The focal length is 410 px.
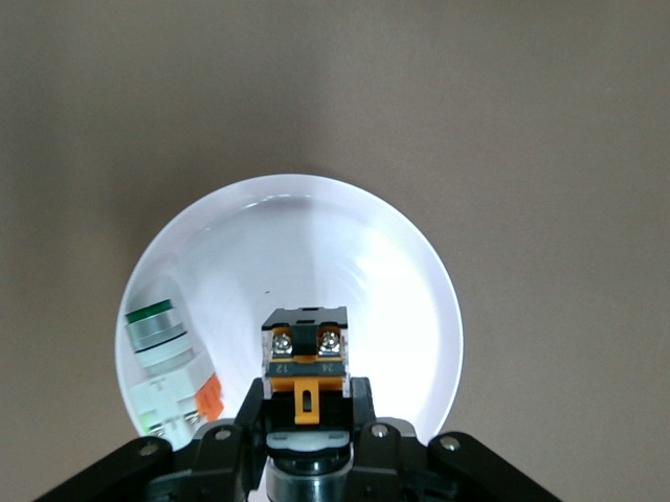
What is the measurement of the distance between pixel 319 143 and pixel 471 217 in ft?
0.322

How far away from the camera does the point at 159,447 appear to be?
0.359 ft

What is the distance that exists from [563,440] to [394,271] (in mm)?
150

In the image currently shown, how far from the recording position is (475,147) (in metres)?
0.237

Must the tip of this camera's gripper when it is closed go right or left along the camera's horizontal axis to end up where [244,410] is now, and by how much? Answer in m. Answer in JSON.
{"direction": "left", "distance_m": 0.020}

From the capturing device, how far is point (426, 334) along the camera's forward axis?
228 millimetres

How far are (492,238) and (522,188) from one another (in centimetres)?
3.5

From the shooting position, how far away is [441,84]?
235mm

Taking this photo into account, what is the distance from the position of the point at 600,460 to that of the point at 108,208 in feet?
1.075

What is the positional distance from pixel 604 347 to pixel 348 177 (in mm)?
187

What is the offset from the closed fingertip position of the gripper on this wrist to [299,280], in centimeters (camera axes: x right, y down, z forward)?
(-1.0, -4.4, 6.2)

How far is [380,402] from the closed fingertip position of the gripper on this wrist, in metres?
0.078

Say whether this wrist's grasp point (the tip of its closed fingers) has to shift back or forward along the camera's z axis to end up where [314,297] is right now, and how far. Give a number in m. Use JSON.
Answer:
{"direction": "forward", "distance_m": 0.063}

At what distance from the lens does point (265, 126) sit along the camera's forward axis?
0.229 m

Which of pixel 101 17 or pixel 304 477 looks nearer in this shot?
pixel 304 477

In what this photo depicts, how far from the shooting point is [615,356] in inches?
9.67

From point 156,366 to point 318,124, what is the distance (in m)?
0.154

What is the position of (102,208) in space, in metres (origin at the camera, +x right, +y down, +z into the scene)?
(-0.131, -0.025, 0.224)

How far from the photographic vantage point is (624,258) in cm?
24.5

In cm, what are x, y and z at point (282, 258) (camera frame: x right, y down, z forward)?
(-3.1, 0.3, 22.5)

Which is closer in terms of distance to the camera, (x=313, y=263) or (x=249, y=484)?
(x=249, y=484)

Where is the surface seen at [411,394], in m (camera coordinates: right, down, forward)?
(0.042, 0.080, 0.227)

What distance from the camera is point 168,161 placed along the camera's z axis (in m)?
0.226

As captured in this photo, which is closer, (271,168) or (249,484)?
(249,484)

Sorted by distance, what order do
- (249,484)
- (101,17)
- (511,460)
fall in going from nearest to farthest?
(249,484)
(101,17)
(511,460)

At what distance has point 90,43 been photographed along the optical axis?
22.1 centimetres

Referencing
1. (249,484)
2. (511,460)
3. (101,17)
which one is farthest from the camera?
(511,460)
